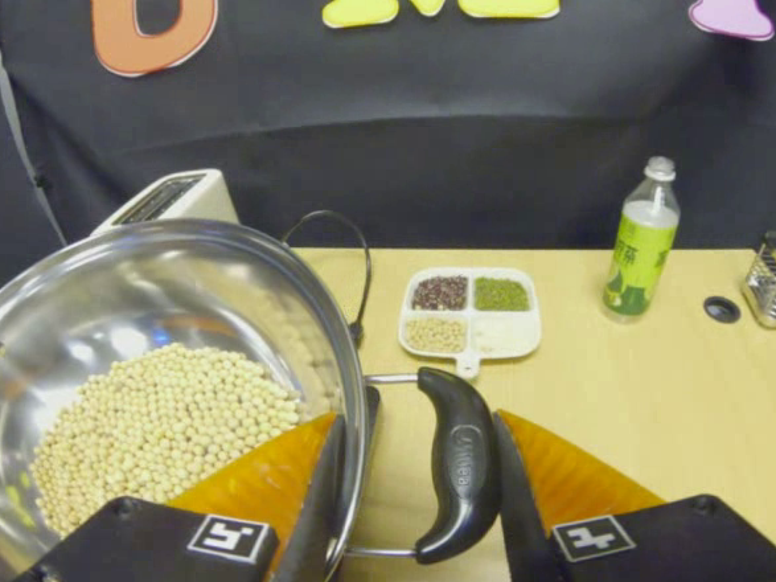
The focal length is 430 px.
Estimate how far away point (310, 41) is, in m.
0.564
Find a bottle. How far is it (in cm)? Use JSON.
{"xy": [651, 212], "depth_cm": 37.9}
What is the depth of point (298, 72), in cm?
59.0
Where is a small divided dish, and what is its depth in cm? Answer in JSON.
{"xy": [497, 333], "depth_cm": 45.3}
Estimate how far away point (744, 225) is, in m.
0.645
